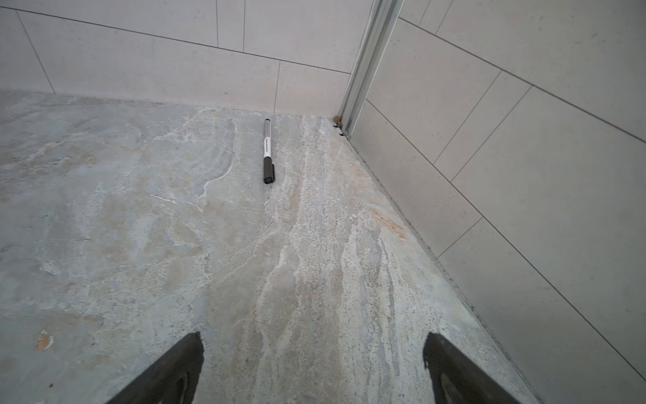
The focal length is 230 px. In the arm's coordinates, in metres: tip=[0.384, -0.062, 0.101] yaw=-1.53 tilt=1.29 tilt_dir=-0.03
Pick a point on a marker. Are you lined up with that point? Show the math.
Marker: pixel (267, 167)
Going straight down, the gripper lands at: (287, 386)
Gap right in the image ≈ -0.049 m
Gap up in the image ≈ 0.211 m
Image right, in the arm's axes = (cos(yaw), sin(yaw)) = (cos(-1.53), sin(-1.53)) = (0.041, -0.999)
Image up, in the arm's axes = (-sin(yaw), cos(yaw)) = (0.999, 0.041)
Move = gap right × image right + gap up × image up = -0.049 × (0.041, -0.999) + 0.211 × (0.999, 0.041) = (0.209, 0.058) m
New position = tip + move = (0.384, -0.062) + (0.209, 0.058) = (0.593, -0.004) m
Distance to move = √(0.209² + 0.058²) = 0.217 m
Lined up (within 0.02 m)? 0.217 ≥ 0.02, so no
